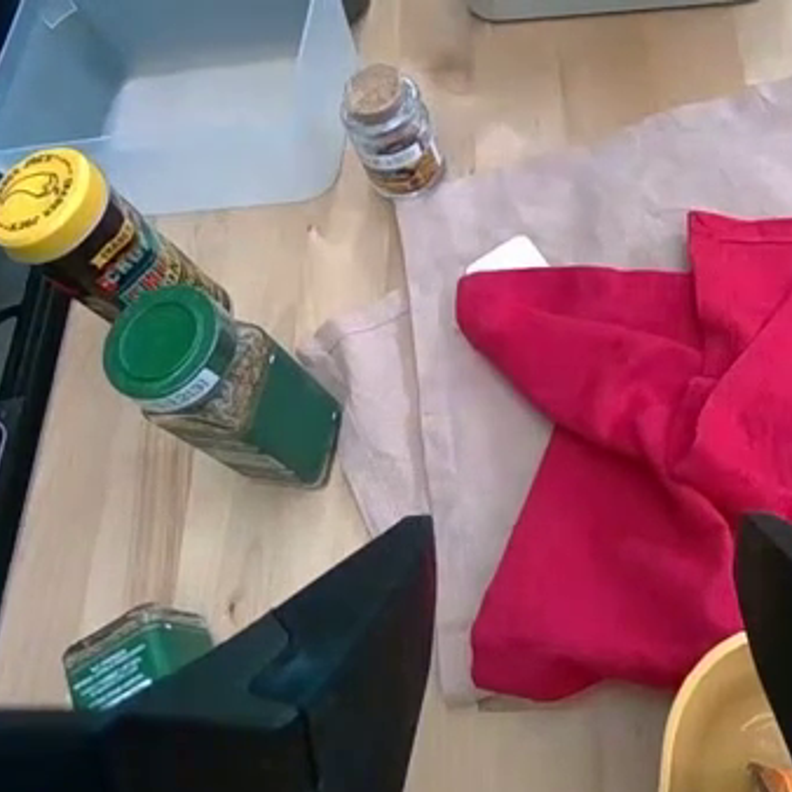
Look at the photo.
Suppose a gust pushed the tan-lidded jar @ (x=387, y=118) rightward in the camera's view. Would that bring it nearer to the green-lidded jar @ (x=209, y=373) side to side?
No

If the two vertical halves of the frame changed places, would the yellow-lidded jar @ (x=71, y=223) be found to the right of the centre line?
Yes

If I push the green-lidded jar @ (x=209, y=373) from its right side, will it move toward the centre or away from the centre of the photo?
Away from the centre

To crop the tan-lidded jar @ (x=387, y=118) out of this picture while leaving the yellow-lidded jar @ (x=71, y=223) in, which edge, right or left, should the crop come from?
Right

